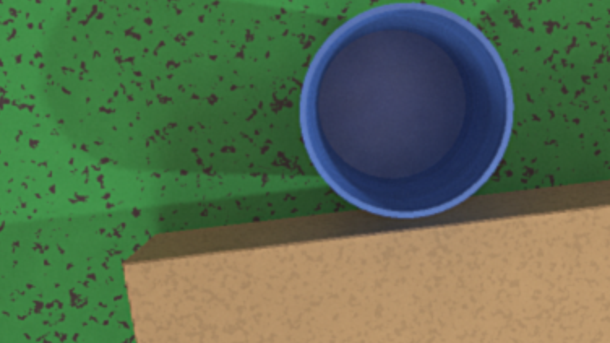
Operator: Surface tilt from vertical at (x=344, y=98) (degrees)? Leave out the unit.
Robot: 90
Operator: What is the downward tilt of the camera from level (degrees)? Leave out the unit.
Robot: 81
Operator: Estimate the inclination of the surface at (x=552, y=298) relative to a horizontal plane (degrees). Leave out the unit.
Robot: 0
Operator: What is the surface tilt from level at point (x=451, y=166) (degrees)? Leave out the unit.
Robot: 87
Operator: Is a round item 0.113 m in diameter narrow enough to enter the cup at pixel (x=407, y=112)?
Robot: Nope.
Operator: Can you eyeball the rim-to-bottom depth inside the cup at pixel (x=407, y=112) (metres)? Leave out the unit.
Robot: 0.058
